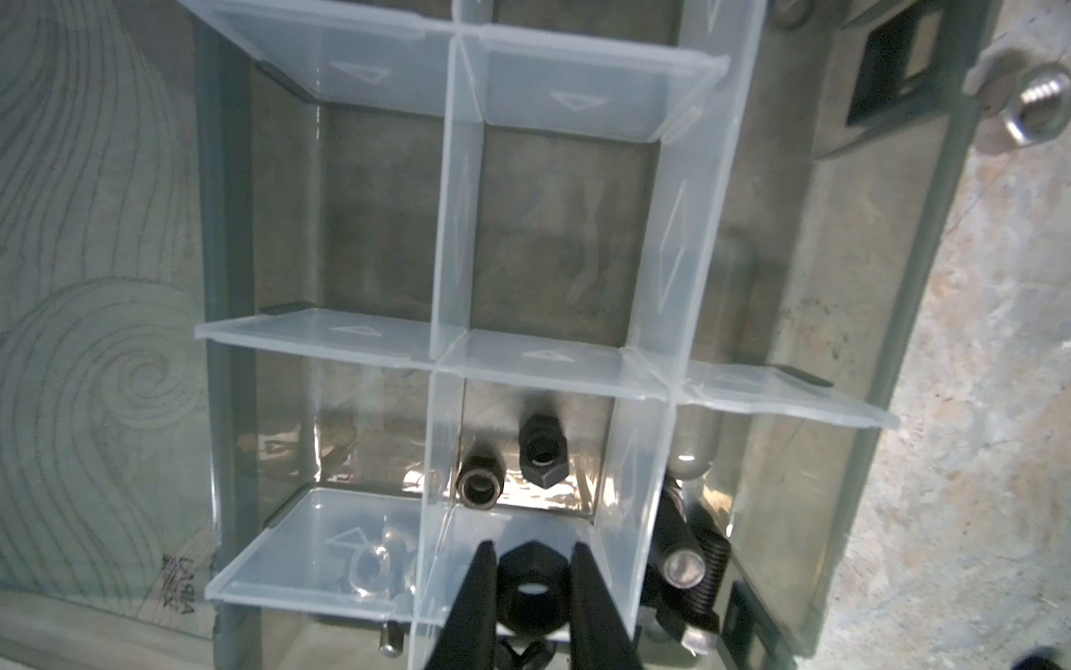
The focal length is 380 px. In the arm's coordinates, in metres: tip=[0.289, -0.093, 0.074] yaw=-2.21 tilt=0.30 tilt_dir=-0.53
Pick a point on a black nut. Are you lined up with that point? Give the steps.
Black nut: at (544, 448)
Going straight down, the gripper lands at: (525, 560)
Offset right in the picture ≈ 0.006 m
Offset up in the picture ≈ 0.005 m
Picture right, in the arm's axes = (cos(yaw), sin(yaw)) = (cos(-2.21), sin(-2.21)) = (-0.597, -0.803)
Picture up, in the arm's axes = (-sin(yaw), cos(yaw)) = (0.803, -0.597)
Move = offset right × picture right + offset up × picture up = 0.006 × (-0.597, -0.803) + 0.005 × (0.803, -0.597) = (0.000, -0.008) m
Goal = tip + move = (0.289, -0.093) + (0.000, -0.008) = (0.289, -0.101) m
Distance to move = √(0.000² + (-0.008)²) = 0.008 m
Lined up (within 0.02 m)? 0.008 < 0.02, so yes
